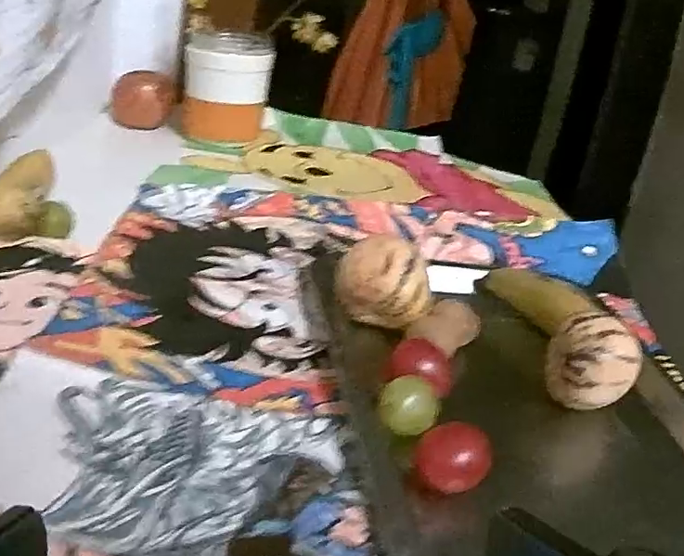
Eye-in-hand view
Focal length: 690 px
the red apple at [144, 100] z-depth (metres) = 0.65
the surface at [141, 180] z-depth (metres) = 0.54
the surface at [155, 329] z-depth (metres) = 0.34
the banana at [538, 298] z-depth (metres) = 0.43
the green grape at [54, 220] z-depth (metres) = 0.40
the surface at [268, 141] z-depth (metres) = 0.70
